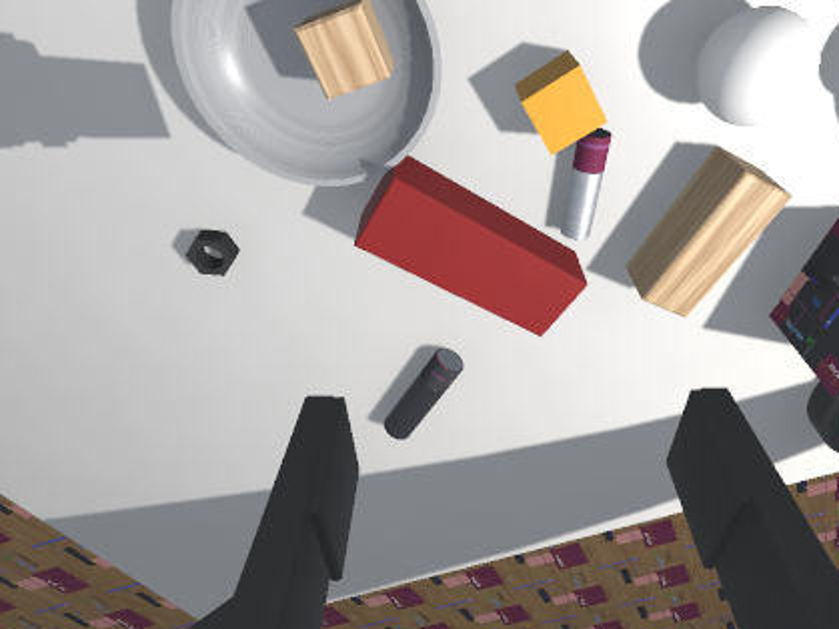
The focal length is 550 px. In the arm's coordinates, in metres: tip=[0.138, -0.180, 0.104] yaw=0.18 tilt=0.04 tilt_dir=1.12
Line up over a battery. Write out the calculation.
Battery: pixel (585, 183)
Going straight down, the gripper lands at: (474, 132)
Gap right in the picture ~ 0.049 m
Gap up in the picture ~ -0.019 m
Picture right, in the arm's axes = (cos(yaw), sin(yaw)) = (cos(0.18), sin(0.18)) = (0.984, 0.179)
Picture up, in the arm's axes = (-sin(yaw), cos(yaw)) = (-0.179, 0.984)
Move = gap right * picture right + gap up * picture up = 0.049 * (0.984, 0.179) + (-0.019) * (-0.179, 0.984) = (0.052, -0.010) m
New position = tip + move = (0.138, -0.180) + (0.052, -0.010) = (0.190, -0.190) m
Length of the move = sqrt(0.052**2 + (-0.010)**2) = 0.053 m
Lined up already (within 0.02 m)? 0.053 >= 0.02, so no
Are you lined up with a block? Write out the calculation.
Block: pixel (561, 103)
Going straight down, the gripper lands at: (474, 132)
Gap right in the picture ~ 0.033 m
Gap up in the picture ~ 0.019 m
Picture right, in the arm's axes = (cos(yaw), sin(yaw)) = (cos(0.18), sin(0.18)) = (0.984, 0.179)
Picture up, in the arm's axes = (-sin(yaw), cos(yaw)) = (-0.179, 0.984)
Move = gap right * picture right + gap up * picture up = 0.033 * (0.984, 0.179) + 0.019 * (-0.179, 0.984) = (0.029, 0.025) m
New position = tip + move = (0.138, -0.180) + (0.029, 0.025) = (0.167, -0.155) m
Length of the move = sqrt(0.029**2 + 0.025**2) = 0.038 m
Lined up (within 0.02 m)? 0.038 >= 0.02, so no
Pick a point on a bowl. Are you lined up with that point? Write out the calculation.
Bowl: pixel (267, 65)
Going straight down, the gripper lands at: (474, 132)
Gap right in the picture ~ -0.082 m
Gap up in the picture ~ 0.029 m
Picture right, in the arm's axes = (cos(yaw), sin(yaw)) = (cos(0.18), sin(0.18)) = (0.984, 0.179)
Picture up, in the arm's axes = (-sin(yaw), cos(yaw)) = (-0.179, 0.984)
Move = gap right * picture right + gap up * picture up = -0.082 * (0.984, 0.179) + 0.029 * (-0.179, 0.984) = (-0.086, 0.014) m
New position = tip + move = (0.138, -0.180) + (-0.086, 0.014) = (0.052, -0.166) m
Length of the move = sqrt((-0.086)**2 + 0.014**2) = 0.087 m
Lined up (within 0.02 m)? 0.087 >= 0.02, so no
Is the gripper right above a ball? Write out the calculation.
Ball: pixel (757, 65)
Going straight down, the gripper lands at: (474, 132)
Gap right in the picture ~ 0.098 m
Gap up in the picture ~ 0.037 m
Picture right, in the arm's axes = (cos(yaw), sin(yaw)) = (cos(0.18), sin(0.18)) = (0.984, 0.179)
Picture up, in the arm's axes = (-sin(yaw), cos(yaw)) = (-0.179, 0.984)
Move = gap right * picture right + gap up * picture up = 0.098 * (0.984, 0.179) + 0.037 * (-0.179, 0.984) = (0.090, 0.054) m
New position = tip + move = (0.138, -0.180) + (0.090, 0.054) = (0.228, -0.126) m
Length of the move = sqrt(0.090**2 + 0.054**2) = 0.105 m
Lined up (within 0.02 m)? 0.105 >= 0.02, so no
